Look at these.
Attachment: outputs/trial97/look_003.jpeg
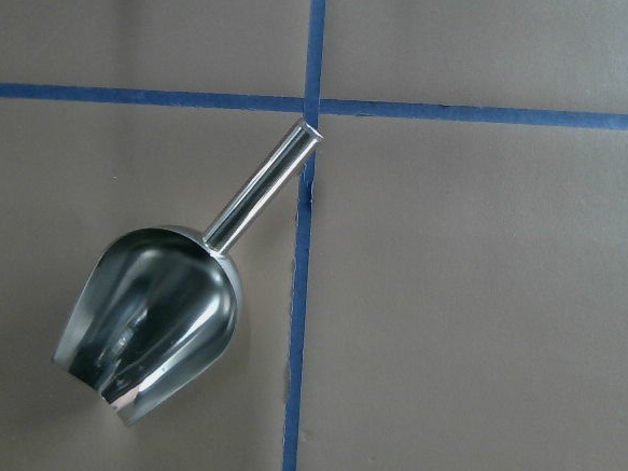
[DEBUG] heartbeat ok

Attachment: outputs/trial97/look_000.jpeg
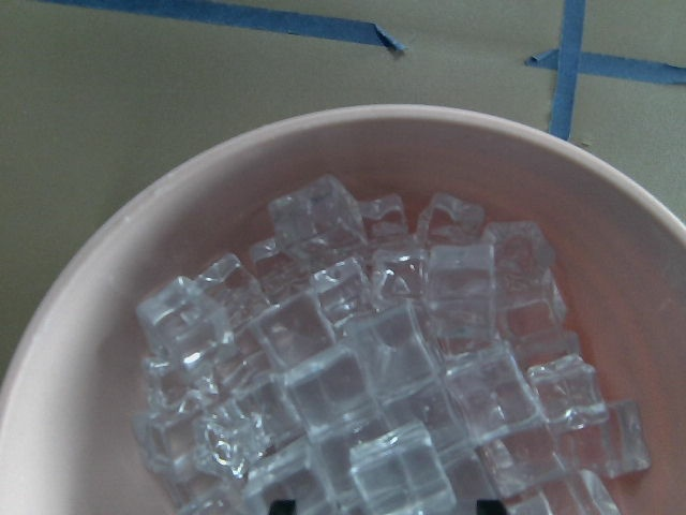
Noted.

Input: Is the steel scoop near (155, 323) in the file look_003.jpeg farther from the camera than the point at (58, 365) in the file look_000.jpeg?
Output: Yes
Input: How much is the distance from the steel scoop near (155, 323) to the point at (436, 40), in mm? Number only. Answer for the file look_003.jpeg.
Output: 262
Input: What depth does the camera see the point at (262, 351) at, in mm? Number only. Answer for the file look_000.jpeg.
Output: 162
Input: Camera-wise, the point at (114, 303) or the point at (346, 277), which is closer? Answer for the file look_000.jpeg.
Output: point at (114, 303)
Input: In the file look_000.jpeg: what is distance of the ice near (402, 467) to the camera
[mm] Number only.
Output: 152
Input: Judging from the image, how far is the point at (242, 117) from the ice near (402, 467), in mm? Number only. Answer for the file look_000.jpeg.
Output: 159
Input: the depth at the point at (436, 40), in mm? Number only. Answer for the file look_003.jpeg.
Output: 330
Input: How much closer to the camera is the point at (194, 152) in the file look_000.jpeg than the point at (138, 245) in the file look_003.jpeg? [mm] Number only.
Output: 87
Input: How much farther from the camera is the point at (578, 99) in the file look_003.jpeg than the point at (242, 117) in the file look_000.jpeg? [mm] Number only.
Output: 104
